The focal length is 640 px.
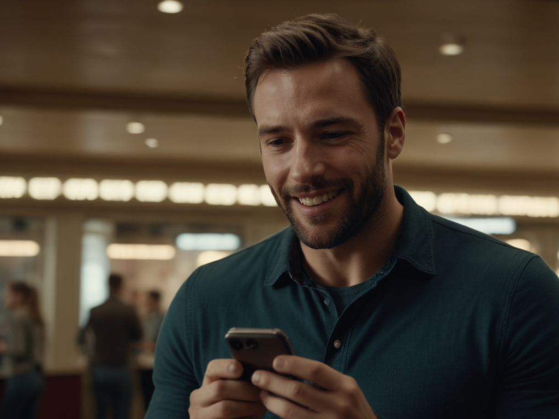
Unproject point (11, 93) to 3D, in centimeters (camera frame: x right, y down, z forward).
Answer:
(-219, -95, 536)

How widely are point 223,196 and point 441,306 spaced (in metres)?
6.94

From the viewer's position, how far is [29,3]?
12.1ft

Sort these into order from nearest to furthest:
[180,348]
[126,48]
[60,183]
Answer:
[180,348]
[126,48]
[60,183]

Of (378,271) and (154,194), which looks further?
(154,194)

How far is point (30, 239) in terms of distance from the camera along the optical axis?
7785mm

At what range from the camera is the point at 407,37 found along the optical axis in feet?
13.4

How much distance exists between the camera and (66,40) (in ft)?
13.9

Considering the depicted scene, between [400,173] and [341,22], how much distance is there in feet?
24.0

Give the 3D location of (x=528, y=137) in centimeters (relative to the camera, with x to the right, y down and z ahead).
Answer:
(248, -72, 631)

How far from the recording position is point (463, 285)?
1.09 meters

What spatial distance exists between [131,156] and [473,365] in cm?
699

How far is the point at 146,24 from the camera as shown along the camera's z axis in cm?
394

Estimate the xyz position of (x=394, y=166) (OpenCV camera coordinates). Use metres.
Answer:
(1.51, -0.57, 8.33)

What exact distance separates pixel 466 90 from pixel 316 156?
4.43m

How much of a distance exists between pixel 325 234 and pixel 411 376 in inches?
11.1

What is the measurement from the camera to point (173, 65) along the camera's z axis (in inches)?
186

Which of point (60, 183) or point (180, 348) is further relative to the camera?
point (60, 183)

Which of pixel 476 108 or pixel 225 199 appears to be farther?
pixel 225 199

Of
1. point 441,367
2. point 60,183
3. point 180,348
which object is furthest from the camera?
point 60,183

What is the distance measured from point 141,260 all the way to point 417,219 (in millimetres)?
7003

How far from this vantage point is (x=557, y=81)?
16.2ft

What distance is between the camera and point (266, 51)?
3.79 ft
